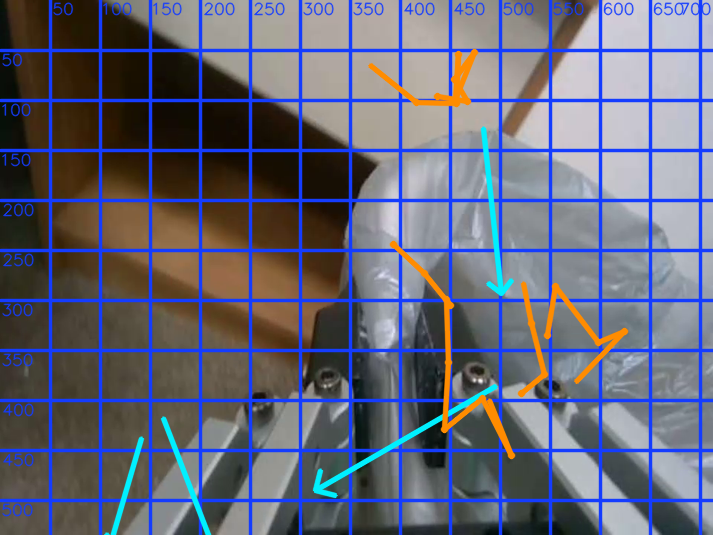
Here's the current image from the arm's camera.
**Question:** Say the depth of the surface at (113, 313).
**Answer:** 0.442 m

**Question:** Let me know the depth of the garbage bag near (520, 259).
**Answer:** 0.166 m

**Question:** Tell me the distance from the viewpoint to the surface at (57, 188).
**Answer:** 0.387 m

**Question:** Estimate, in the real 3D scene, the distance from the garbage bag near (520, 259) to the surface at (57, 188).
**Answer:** 0.460 m

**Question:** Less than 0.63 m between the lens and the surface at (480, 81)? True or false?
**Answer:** True

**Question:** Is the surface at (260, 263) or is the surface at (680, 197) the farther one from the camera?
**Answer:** The surface at (680, 197)

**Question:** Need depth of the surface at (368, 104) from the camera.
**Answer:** 0.301 m

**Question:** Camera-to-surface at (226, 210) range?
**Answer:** 0.522 m

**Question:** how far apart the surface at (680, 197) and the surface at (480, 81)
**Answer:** 0.672 m

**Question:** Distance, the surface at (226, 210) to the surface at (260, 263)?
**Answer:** 0.082 m

